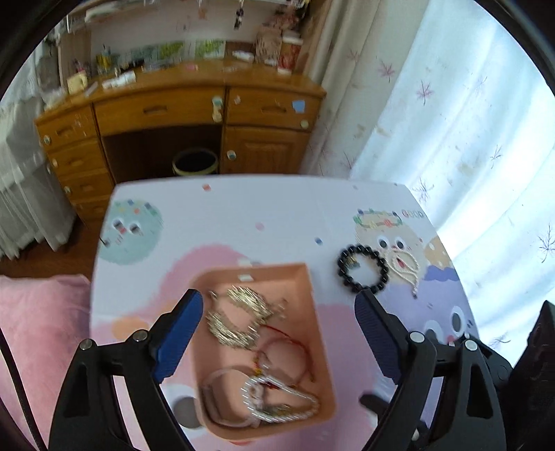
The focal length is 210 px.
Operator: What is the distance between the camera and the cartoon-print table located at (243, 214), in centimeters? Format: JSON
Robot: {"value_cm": 32.0}
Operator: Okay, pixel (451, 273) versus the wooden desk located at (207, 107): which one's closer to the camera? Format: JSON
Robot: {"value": "pixel (451, 273)"}
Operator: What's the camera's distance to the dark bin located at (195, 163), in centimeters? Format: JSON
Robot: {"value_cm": 102.8}
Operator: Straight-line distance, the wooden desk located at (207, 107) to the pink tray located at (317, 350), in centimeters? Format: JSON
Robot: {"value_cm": 73.3}
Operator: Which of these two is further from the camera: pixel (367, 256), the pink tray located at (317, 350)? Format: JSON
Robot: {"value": "pixel (367, 256)"}
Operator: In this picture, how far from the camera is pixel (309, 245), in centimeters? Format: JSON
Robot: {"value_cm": 31.4}
